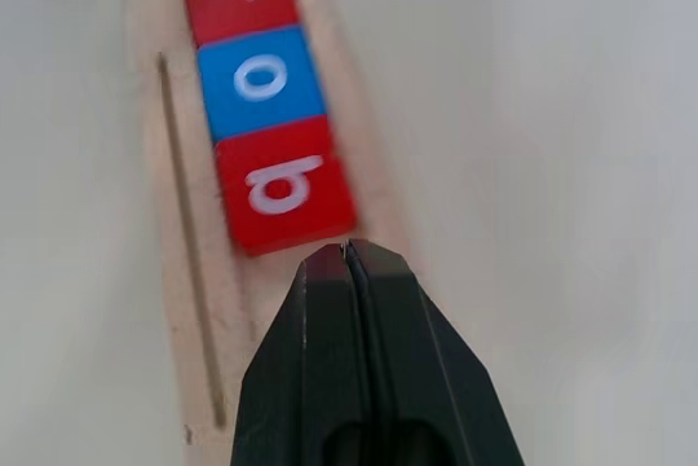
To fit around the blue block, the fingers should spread 2.9 cm.
